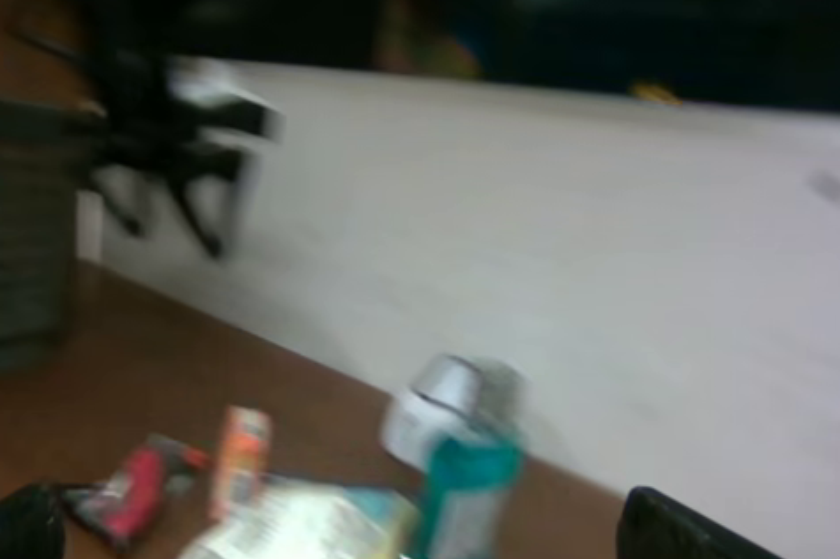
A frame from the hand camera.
the bottle at (478,455) axial distance ahead of gripper: 21.4 cm
the bottle at (478,455) left/right of gripper: right
